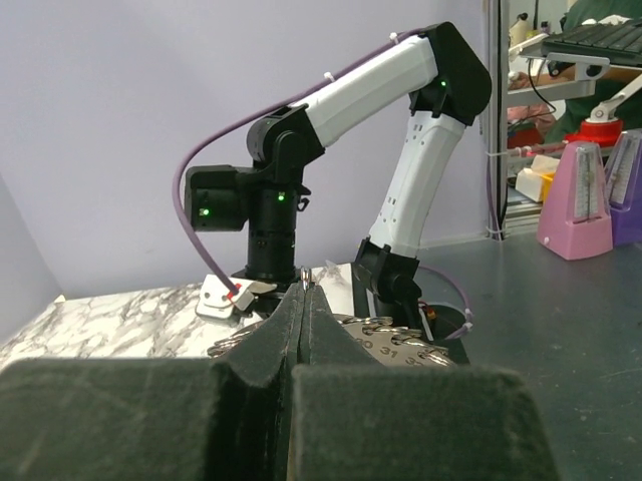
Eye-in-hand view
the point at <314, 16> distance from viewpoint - 70.2 cm
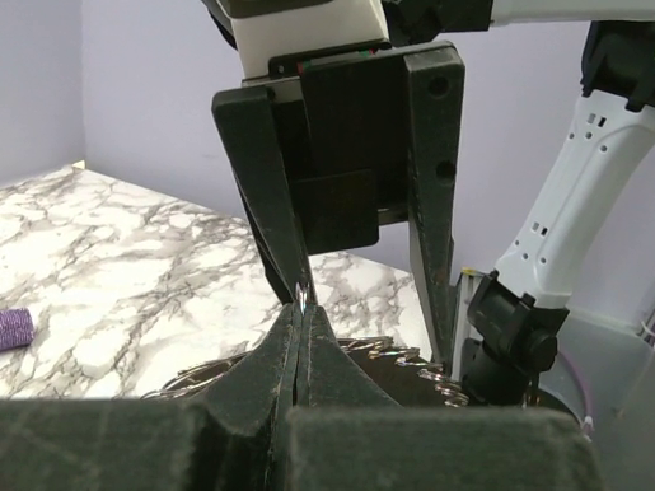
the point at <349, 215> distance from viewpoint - 23.5 cm
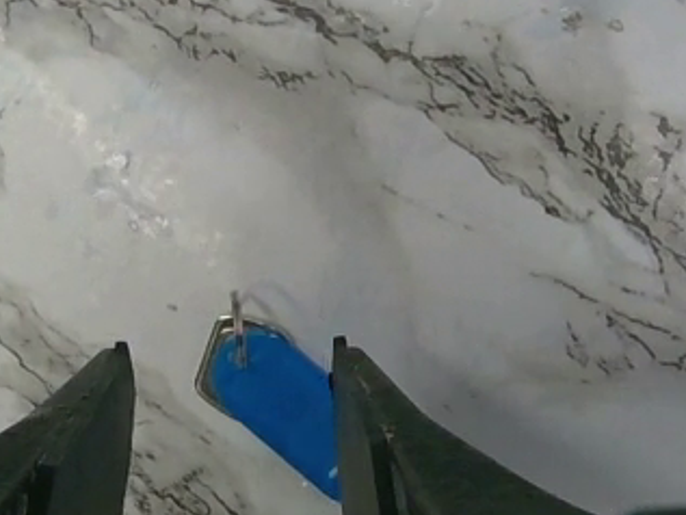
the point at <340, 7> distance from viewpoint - 18.1 cm
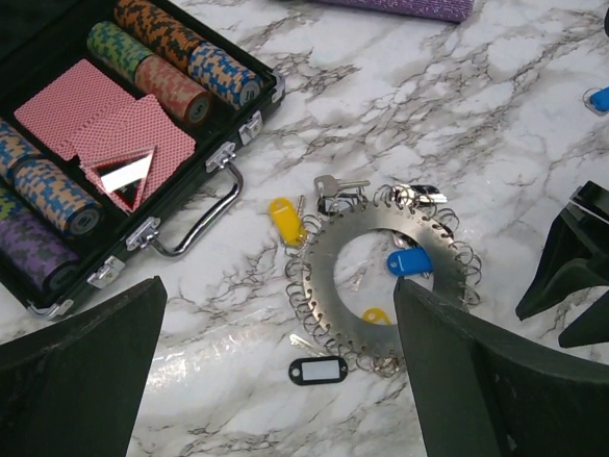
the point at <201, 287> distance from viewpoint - 35.6 cm
